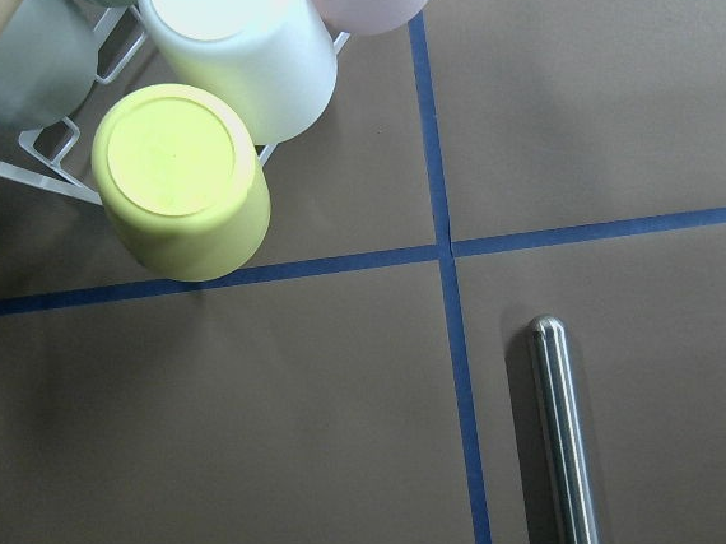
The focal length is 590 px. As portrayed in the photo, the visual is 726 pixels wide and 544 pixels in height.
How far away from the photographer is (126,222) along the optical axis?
8.40 inches

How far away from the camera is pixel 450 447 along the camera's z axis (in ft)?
1.185

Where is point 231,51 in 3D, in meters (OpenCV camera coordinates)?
(-0.048, -0.081, 0.219)

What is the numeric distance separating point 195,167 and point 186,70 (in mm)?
43

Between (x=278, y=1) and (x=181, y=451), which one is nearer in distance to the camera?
(x=278, y=1)

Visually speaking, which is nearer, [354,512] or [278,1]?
[278,1]

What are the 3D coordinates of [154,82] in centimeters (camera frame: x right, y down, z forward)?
(-12.9, -11.8, 37.0)

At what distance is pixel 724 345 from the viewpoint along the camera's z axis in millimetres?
360

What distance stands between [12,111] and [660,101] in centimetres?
36.2

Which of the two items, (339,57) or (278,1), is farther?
(339,57)

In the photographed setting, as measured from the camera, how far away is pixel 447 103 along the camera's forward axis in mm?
369

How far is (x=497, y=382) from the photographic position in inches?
14.25

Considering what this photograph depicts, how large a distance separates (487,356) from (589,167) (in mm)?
133

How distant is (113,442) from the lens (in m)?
0.365

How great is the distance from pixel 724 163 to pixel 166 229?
0.334 m

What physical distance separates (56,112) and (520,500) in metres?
0.339

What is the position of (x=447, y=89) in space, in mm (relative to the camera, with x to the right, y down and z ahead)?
(53, -113, 369)

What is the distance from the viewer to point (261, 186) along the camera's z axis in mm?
247

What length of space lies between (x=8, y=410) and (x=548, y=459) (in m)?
0.331

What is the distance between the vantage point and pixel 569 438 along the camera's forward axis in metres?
0.343

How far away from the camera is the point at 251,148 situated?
0.221 metres
